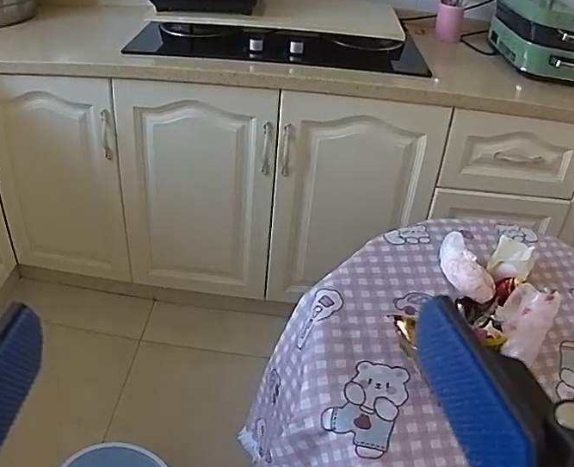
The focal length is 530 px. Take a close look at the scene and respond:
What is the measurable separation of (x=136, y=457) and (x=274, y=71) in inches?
34.78

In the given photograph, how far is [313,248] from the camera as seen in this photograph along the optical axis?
1447 millimetres

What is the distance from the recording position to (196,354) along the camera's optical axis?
1493 millimetres

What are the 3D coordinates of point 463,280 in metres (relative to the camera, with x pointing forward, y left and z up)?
(0.688, -0.238, -0.067)

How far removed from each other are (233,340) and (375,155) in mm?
687

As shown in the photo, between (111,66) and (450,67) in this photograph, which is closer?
(111,66)

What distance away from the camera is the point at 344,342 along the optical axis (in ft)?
2.17

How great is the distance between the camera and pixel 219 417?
1.33m

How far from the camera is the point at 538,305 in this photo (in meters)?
0.60

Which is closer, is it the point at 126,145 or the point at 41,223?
the point at 126,145

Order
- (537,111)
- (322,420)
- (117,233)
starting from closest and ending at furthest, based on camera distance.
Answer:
(322,420) < (537,111) < (117,233)

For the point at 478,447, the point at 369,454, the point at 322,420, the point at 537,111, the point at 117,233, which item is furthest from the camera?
the point at 117,233

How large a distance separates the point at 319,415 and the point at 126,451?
1.856 ft

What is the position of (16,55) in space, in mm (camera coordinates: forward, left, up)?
(1181, 693, 447)

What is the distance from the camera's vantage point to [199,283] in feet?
5.09

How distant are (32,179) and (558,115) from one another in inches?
55.54

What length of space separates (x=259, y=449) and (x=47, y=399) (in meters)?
0.73

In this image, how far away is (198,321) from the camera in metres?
1.59

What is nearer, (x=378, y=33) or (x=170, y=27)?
(x=378, y=33)

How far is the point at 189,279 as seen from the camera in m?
1.55

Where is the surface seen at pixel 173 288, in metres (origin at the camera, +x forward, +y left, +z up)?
(1.585, 0.341, -0.170)

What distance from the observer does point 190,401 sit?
4.467ft

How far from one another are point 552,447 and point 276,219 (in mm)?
1311
